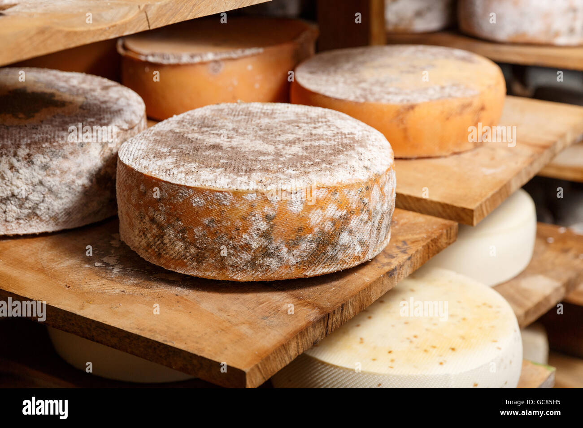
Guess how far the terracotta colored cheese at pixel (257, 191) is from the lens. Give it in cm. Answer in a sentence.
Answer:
I'd estimate 92.5 cm.
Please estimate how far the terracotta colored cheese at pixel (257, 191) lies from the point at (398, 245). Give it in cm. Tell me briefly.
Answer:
Roughly 20.0 cm.
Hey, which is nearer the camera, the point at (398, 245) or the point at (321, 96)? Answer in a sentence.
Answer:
The point at (398, 245) is in front.
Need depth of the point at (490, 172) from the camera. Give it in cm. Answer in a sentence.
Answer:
The camera is 120.8 cm from the point at (490, 172).
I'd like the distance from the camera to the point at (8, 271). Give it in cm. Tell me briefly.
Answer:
101.1 cm.
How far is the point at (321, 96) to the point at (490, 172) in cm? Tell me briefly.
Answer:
Estimated: 21.0 cm.
